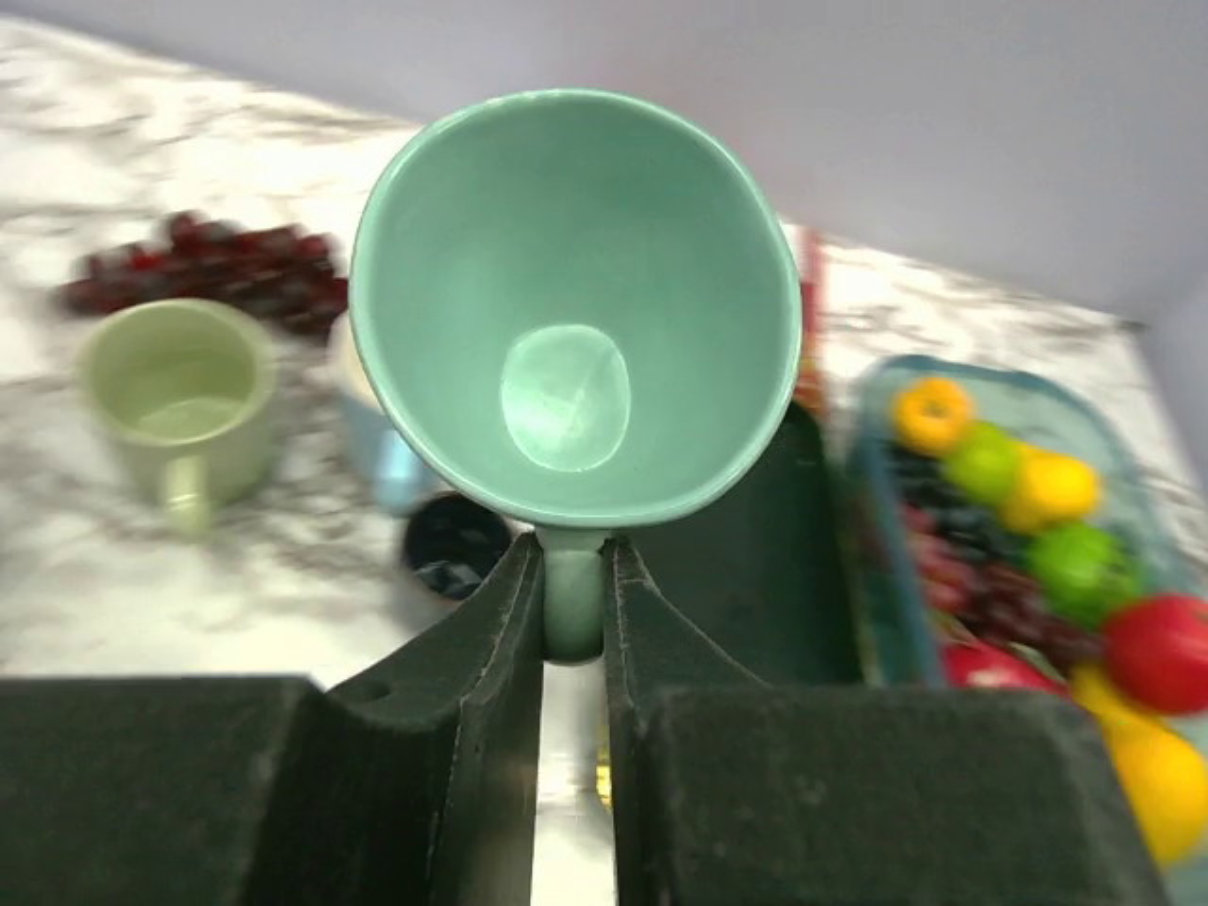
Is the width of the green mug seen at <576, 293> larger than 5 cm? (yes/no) yes
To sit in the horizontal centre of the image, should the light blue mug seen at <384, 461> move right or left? right
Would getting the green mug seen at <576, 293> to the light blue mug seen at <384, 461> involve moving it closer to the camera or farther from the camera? farther
